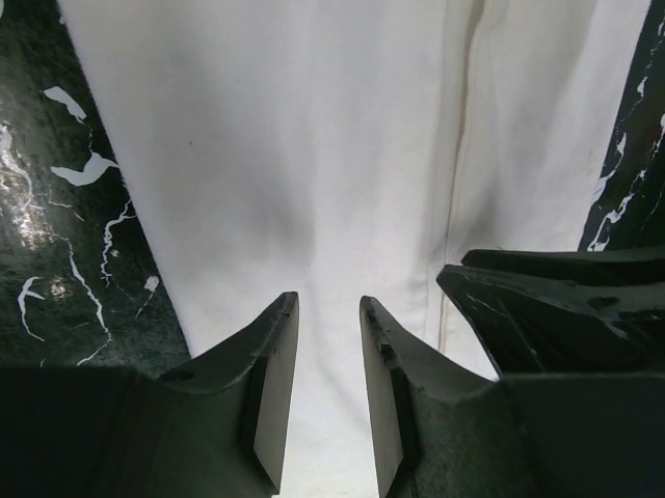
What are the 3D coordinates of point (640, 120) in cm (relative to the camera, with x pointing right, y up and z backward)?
(18.7, 8.1, -24.5)

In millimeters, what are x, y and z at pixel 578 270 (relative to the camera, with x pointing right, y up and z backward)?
(105, -8, -173)

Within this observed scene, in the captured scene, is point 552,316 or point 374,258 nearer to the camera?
point 552,316

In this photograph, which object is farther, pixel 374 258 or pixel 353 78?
pixel 374 258

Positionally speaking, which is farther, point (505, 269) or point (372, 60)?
point (505, 269)

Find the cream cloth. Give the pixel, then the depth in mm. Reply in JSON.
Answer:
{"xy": [312, 135], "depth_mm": 154}

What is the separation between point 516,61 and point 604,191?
13.6 centimetres

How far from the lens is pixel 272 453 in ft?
0.294

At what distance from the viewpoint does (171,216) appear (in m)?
0.145

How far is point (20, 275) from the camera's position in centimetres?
13.3

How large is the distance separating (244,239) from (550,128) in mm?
168

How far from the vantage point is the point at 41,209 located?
12.6 centimetres

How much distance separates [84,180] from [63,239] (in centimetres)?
2.2

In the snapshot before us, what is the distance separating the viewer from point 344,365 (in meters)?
0.232

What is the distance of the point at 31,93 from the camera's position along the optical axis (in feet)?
0.365

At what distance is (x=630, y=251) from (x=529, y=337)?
5.8 centimetres

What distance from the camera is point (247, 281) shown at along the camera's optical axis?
0.174 meters

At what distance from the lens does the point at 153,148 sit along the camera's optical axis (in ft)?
0.430
